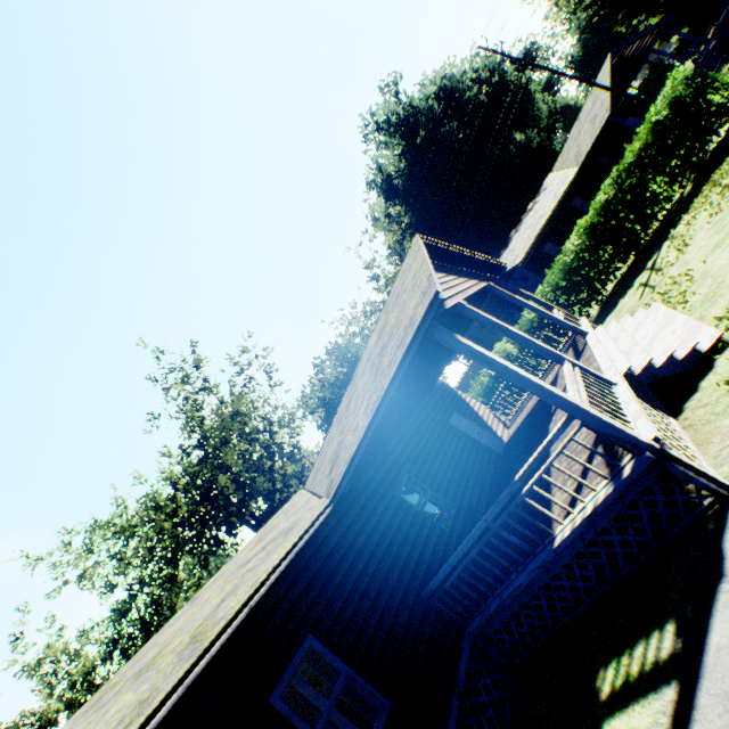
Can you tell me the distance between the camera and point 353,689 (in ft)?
29.5

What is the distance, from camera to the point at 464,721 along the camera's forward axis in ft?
19.2

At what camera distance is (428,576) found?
775cm

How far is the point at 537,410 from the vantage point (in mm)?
12180

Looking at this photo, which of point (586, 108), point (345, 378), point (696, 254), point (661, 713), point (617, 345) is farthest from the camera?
point (345, 378)

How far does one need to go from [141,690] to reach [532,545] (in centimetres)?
636

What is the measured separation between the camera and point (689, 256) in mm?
10336

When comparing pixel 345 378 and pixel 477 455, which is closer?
pixel 477 455

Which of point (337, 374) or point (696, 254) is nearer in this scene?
point (696, 254)

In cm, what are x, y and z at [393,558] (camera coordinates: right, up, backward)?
(62, -415, -779)

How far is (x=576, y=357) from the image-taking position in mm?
11312

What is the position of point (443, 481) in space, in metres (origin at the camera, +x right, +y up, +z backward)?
(2.31, -3.40, -10.62)

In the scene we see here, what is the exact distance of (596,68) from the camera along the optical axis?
7350 cm

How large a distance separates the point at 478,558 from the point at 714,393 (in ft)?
15.8

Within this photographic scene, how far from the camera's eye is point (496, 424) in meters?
15.0

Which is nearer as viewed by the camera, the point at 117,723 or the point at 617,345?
the point at 117,723

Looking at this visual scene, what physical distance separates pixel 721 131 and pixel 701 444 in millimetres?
16630

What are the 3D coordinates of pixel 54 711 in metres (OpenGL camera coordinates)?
(-29.94, -33.45, -35.16)

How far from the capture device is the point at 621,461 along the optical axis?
5.16 metres

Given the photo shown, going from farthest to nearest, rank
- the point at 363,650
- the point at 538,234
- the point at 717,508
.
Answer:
1. the point at 538,234
2. the point at 363,650
3. the point at 717,508

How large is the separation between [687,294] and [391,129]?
147ft

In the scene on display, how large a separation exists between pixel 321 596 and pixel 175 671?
2743mm

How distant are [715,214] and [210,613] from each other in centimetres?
1557
